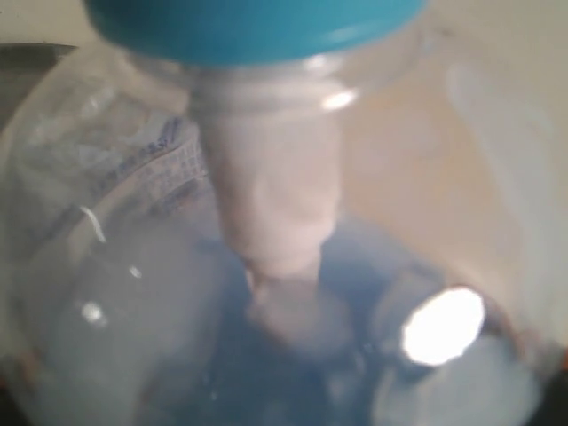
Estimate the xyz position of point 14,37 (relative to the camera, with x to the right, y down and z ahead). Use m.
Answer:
(-0.201, -0.119, 0.331)

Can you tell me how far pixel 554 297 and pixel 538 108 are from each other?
164 mm

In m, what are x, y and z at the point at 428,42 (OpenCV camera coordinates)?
(0.127, -0.135, 0.385)

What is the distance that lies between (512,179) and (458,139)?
0.169 ft

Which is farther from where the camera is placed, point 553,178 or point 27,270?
point 553,178

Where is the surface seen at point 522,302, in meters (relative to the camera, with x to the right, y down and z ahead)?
(0.152, 0.067, 0.280)

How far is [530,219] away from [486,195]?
0.035 meters

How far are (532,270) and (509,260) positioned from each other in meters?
0.016

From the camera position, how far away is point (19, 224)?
17.2 centimetres

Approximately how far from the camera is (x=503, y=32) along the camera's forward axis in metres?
0.349

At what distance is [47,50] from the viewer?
1.068 ft

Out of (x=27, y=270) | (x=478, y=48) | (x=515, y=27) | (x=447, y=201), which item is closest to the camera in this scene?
(x=27, y=270)

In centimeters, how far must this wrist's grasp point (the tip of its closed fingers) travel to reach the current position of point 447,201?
23.3

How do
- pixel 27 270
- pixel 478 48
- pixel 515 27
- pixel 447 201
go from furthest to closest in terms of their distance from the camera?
pixel 478 48, pixel 515 27, pixel 447 201, pixel 27 270

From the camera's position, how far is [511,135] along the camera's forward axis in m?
0.383

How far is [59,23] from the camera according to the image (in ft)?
1.152

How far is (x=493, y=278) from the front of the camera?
0.287 m

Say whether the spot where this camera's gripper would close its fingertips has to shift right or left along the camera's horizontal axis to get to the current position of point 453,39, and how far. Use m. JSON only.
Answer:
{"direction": "right", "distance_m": 0.143}

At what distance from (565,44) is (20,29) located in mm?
411

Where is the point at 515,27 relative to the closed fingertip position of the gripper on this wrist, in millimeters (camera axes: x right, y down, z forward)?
(178, -164, 222)

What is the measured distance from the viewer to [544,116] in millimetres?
368

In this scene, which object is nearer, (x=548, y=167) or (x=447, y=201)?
(x=447, y=201)

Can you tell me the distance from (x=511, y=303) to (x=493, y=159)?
5.07 inches

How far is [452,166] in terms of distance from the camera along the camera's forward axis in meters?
0.342

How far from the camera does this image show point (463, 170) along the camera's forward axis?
342 mm
